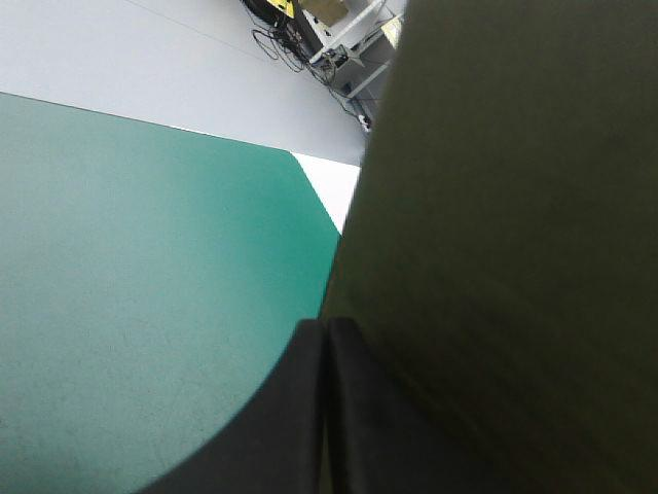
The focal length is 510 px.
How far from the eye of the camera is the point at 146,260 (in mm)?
515

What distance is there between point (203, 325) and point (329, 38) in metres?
4.909

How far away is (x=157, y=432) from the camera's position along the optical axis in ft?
1.388

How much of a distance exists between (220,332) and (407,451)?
0.500 meters

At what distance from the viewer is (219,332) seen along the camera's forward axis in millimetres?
543

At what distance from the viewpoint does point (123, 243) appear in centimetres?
50.4

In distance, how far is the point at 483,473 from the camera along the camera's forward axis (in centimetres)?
6.2

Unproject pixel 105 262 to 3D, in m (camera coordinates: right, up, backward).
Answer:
(-0.203, -0.038, -0.474)

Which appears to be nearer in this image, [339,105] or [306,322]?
[306,322]

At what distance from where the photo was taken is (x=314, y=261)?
2.588ft

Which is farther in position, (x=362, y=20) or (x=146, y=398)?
(x=362, y=20)

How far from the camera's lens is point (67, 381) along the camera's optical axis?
0.387 meters

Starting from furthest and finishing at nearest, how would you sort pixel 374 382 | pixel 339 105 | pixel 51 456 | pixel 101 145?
1. pixel 339 105
2. pixel 101 145
3. pixel 51 456
4. pixel 374 382

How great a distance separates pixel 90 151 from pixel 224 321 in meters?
0.228

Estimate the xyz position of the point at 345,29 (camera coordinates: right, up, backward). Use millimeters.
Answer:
(201, 1858, -4935)

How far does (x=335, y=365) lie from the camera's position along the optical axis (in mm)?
95

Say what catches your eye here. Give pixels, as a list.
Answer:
- board (514, 257)

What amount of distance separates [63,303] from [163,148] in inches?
10.73
